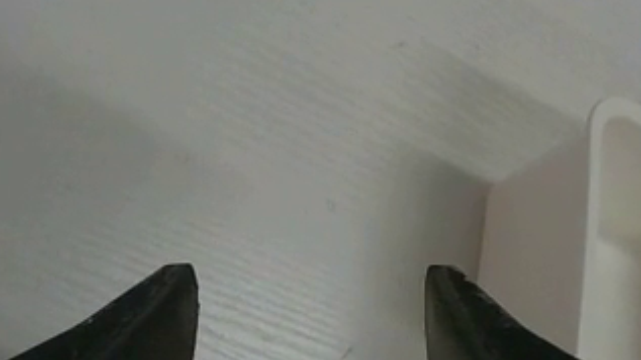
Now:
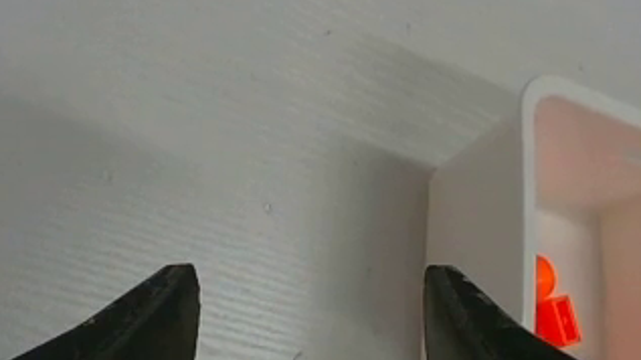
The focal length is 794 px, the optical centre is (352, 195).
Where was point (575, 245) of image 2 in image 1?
[625, 275]
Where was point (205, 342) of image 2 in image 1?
[262, 329]
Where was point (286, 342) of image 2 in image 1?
[338, 337]
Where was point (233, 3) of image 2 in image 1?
[314, 8]
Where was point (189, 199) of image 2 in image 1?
[257, 188]
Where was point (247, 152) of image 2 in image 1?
[316, 150]
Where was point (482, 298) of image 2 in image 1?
on the gripper
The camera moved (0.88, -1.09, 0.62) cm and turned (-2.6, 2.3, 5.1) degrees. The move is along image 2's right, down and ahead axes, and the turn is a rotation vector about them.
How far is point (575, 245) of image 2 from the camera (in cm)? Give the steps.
Match in image 1: (625, 275)
Lens distortion: small
Without the rotation = (625, 275) rotated by (2.6, -2.3, -5.1) degrees = (593, 215)
Shift in y = 215 - 245 = -30 px
Pixels from centre = 215 - 195 = 20 px
Depth = (focal length * move down - pixels from centre * move ahead) / shift = (794 * (-1.09) - 20 * 0.62) / (-30) = (-865.46 - 12.4) / (-30) = -877.86 / (-30) = 29.3 cm
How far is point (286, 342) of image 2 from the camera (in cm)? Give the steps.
Match in image 1: (338, 337)
Lens distortion: small
Without the rotation = (338, 337) rotated by (2.6, -2.3, -5.1) degrees = (317, 302)
Shift in y = 302 - 342 = -40 px
Pixels from centre = 302 - 195 = 107 px
Depth = (focal length * move down - pixels from centre * move ahead) / shift = (794 * (-1.09) - 107 * 0.62) / (-40) = (-865.46 - 66.34) / (-40) = -931.8 / (-40) = 23.3 cm
